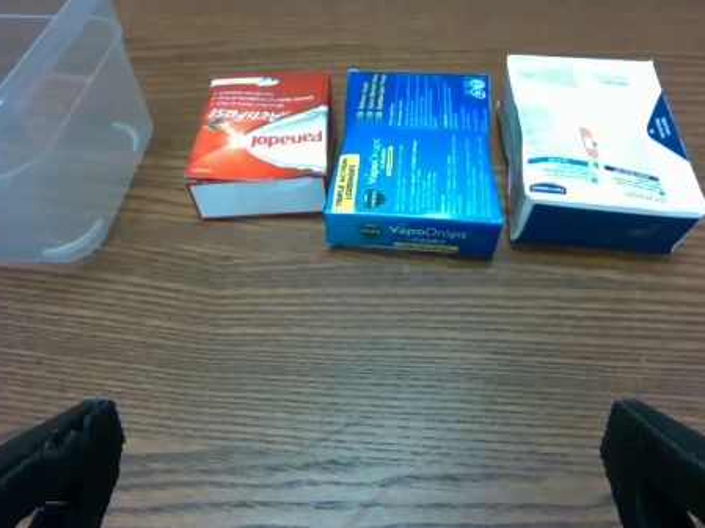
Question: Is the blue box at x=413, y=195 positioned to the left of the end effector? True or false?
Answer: False.

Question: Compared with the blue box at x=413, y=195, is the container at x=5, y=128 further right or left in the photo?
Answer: Left.

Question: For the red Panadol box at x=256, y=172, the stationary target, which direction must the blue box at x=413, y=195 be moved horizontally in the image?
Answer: Left.

